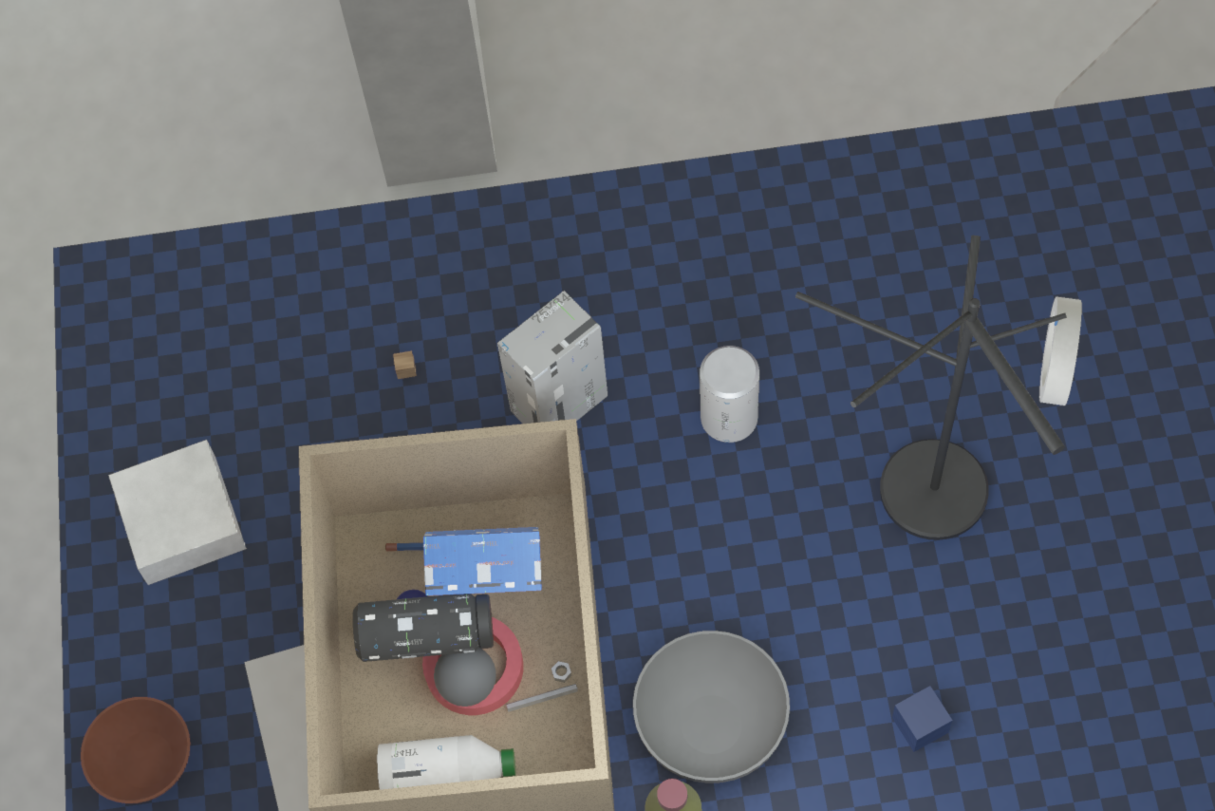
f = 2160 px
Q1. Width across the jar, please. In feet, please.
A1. approx. 0.2 ft

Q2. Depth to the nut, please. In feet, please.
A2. approx. 7.8 ft

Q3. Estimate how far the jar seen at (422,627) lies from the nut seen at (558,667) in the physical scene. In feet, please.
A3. approx. 0.6 ft

